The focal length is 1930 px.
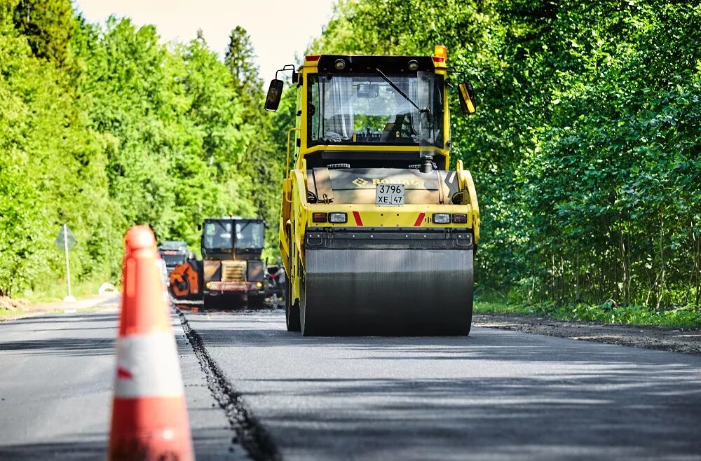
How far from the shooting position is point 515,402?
12.1 meters

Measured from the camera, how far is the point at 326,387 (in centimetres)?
1394

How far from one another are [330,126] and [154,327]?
18345 millimetres

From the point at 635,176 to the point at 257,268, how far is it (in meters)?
25.1

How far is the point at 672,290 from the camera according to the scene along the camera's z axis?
1588 inches

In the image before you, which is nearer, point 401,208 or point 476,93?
point 401,208

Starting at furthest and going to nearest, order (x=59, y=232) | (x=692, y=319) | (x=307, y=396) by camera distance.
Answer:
(x=59, y=232)
(x=692, y=319)
(x=307, y=396)

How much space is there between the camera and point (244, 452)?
9.43 meters

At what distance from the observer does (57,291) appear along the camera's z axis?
7781cm

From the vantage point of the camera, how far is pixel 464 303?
23.9 meters

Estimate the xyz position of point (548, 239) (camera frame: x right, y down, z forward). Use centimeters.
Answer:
(423, 20, 4124)

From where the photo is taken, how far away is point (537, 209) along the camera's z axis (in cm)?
3961

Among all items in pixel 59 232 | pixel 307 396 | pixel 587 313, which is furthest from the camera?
pixel 59 232

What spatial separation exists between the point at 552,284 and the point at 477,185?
6.56 metres

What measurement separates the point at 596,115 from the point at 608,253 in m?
5.32

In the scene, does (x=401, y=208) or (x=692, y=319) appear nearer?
(x=401, y=208)

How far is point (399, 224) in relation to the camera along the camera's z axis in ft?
77.9

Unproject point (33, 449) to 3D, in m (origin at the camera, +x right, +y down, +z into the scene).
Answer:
(-1.66, 1.15, 10.13)

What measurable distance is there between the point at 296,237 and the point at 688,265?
624 inches

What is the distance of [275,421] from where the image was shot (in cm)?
1095

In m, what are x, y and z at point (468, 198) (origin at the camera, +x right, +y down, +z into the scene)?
(1.50, -0.40, 24.50)

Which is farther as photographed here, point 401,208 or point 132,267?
point 401,208

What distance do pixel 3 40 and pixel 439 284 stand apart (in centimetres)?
4537
